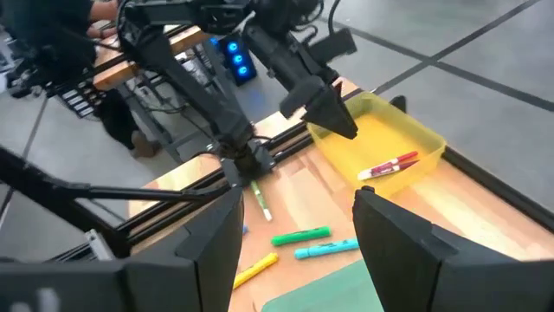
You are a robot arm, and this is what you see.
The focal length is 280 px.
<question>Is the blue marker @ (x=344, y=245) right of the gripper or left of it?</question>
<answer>That's right.</answer>
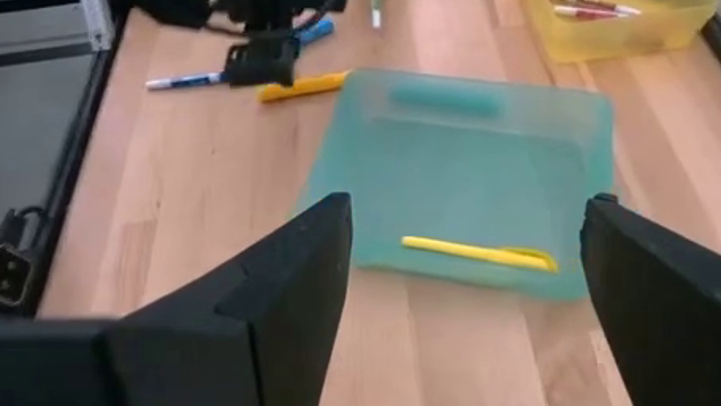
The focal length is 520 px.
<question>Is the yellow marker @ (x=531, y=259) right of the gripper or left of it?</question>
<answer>That's right.</answer>
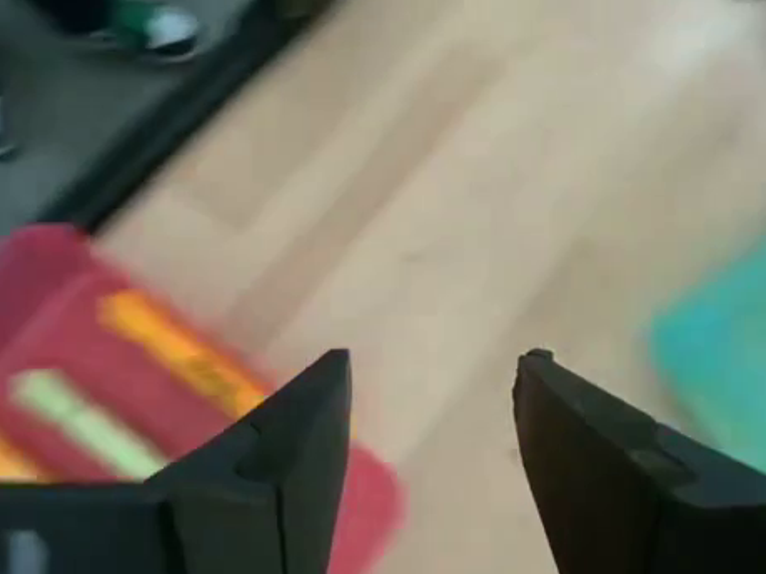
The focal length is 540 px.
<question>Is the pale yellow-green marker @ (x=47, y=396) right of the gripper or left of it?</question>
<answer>That's left.</answer>
